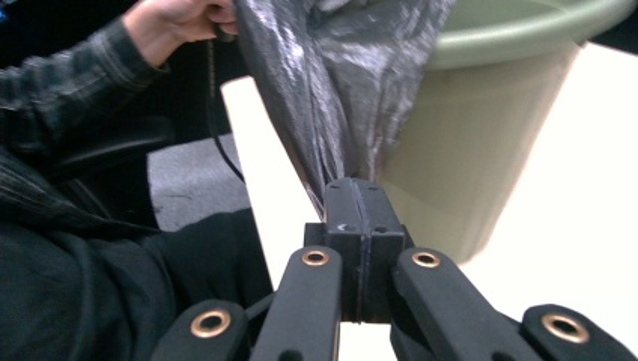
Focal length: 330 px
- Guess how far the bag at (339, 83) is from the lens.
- about 4.9 inches
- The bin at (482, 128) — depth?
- about 6.4 inches
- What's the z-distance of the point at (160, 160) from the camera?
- about 64.6 inches
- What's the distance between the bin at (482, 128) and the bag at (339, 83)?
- about 3.3 inches
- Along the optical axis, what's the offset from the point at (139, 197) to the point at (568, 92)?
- about -3.9 inches
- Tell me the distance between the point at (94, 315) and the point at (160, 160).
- about 59.0 inches
